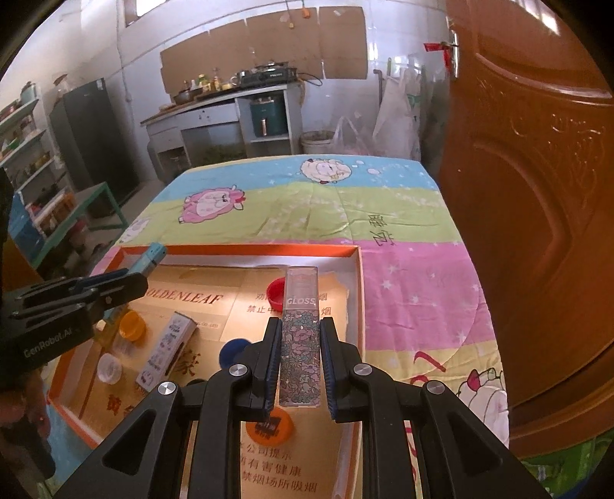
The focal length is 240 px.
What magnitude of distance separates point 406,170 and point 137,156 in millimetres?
2867

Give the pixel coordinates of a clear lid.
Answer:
[108, 369]

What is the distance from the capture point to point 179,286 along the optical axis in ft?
0.763

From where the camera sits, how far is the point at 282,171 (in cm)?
40.3

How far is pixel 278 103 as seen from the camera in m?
1.287

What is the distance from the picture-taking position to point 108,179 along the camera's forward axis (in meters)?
1.743

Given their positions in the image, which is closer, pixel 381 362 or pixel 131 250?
pixel 381 362

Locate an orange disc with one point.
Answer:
(269,424)

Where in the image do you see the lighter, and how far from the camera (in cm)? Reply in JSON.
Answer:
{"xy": [152, 257], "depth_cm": 16.3}

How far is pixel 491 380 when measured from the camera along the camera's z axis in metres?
0.131

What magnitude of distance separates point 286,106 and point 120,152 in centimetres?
202.1

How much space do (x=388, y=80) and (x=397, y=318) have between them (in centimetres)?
149.2

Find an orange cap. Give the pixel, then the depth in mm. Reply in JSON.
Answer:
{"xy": [131, 324], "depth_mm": 185}

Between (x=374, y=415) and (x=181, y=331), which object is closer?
(x=374, y=415)

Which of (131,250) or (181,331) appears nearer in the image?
(181,331)

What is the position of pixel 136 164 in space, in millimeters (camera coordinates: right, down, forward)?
(-1958, -1152, 2103)

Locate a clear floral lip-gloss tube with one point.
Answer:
(300,346)

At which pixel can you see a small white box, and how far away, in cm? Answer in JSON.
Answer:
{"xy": [167, 351], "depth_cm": 16.3}

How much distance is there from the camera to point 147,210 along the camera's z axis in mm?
383

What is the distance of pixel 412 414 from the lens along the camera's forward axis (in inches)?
2.44

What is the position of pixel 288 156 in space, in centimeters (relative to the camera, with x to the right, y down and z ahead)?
(-3.0, -22.0, 45.3)

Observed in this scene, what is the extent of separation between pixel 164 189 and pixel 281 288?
0.412 m

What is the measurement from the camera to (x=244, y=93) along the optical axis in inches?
44.76
